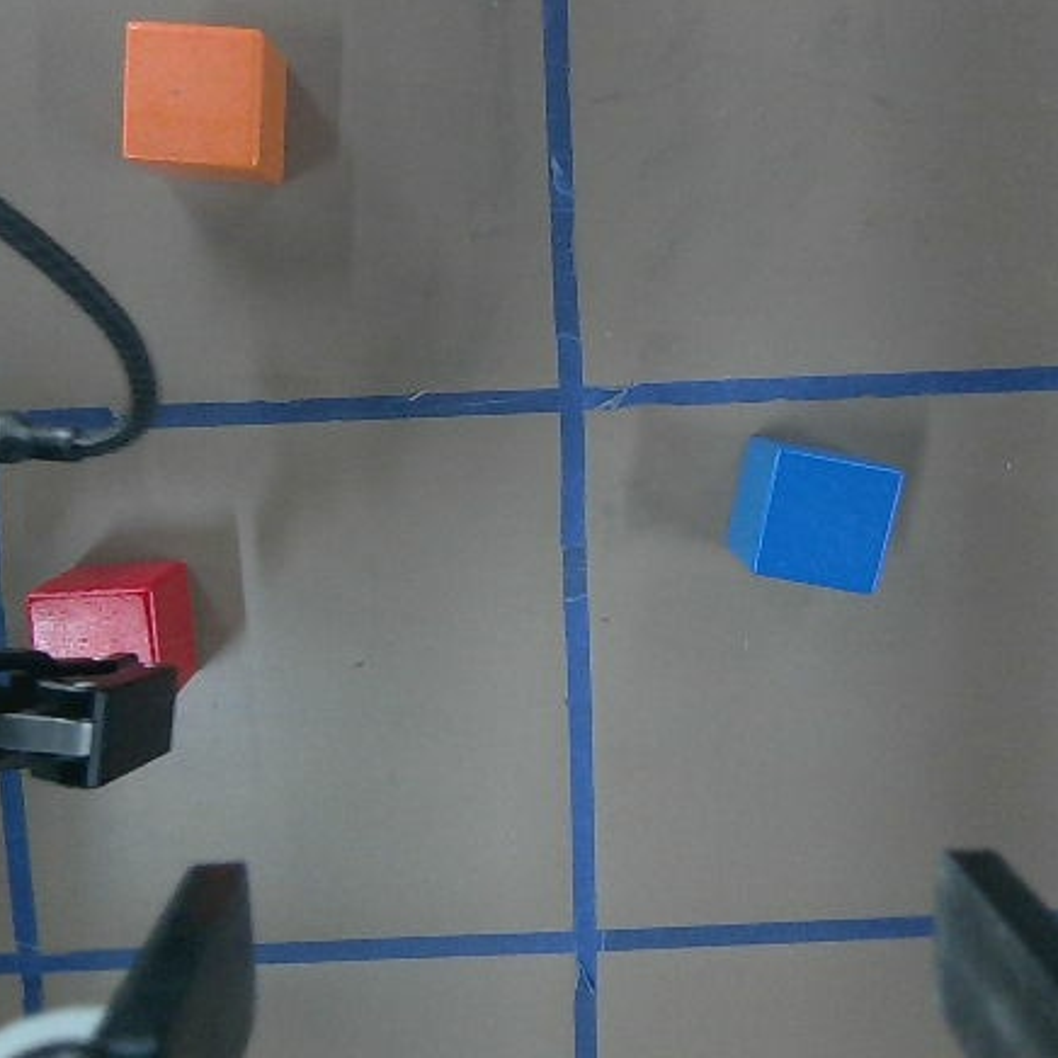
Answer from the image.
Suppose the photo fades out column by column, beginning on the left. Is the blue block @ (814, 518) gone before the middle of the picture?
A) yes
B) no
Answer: B
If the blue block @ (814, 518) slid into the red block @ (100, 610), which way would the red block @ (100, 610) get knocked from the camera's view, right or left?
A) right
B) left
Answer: B
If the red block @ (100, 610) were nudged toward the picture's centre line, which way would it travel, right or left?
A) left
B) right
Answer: B
